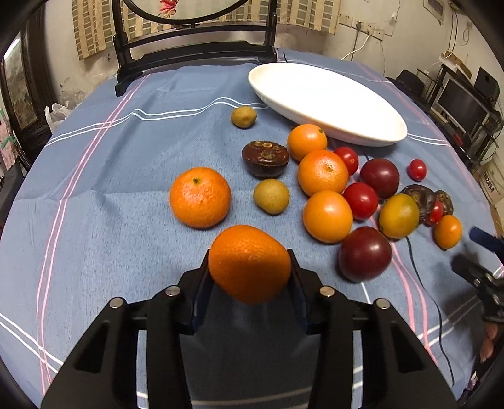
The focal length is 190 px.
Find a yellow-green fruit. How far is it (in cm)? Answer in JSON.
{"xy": [272, 196], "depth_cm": 13.5}
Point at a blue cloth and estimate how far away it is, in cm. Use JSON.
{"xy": [91, 232], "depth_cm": 12.4}
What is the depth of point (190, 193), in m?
0.12
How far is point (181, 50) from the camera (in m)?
0.30
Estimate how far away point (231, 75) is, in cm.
31.4
